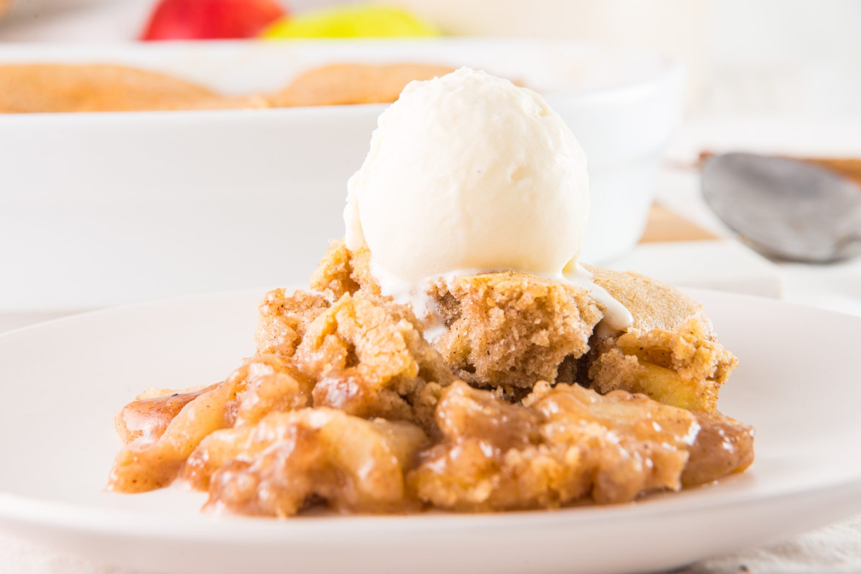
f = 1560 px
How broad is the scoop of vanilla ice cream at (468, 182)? Best guess: 52 millimeters.
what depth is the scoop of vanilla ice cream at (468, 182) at About 335 millimeters from the camera.
